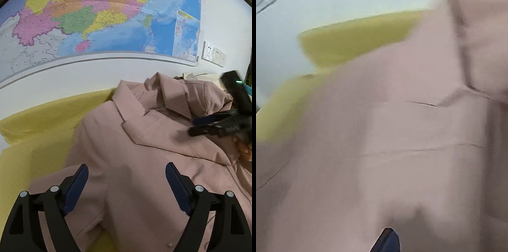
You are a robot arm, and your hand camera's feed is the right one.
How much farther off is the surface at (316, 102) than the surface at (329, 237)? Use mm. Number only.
87
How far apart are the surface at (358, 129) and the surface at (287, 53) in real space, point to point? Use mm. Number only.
505
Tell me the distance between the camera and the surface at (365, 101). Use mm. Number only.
218
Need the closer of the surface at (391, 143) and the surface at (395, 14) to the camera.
surface at (391, 143)
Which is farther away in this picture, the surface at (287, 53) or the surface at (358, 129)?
surface at (287, 53)
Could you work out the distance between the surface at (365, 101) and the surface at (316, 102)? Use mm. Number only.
57
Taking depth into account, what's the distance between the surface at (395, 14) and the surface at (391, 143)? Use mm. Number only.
199
